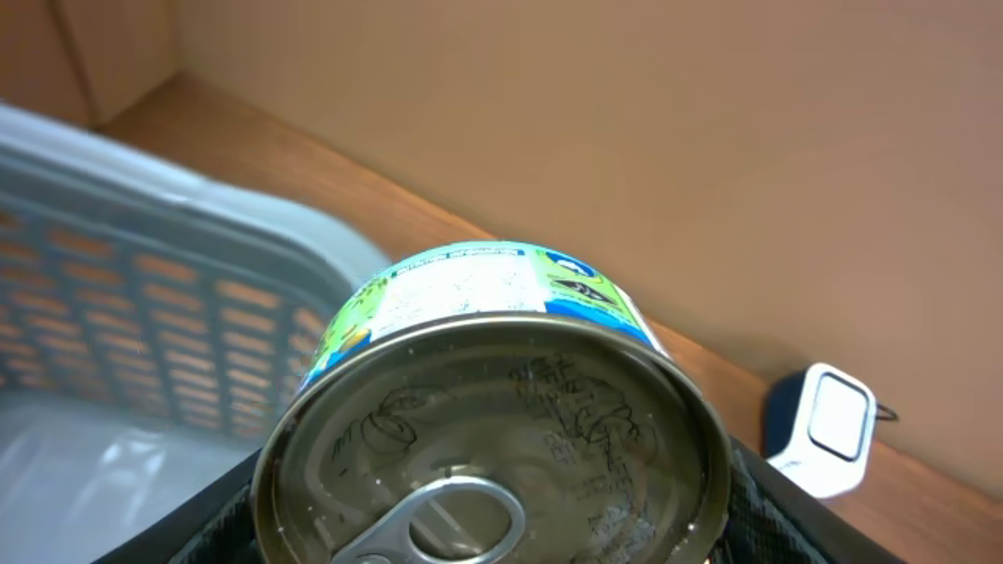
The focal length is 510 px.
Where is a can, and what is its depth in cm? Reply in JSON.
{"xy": [499, 433], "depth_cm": 7.6}
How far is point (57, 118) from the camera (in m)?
0.453
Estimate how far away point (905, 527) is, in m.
0.590
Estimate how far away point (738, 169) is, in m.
0.459
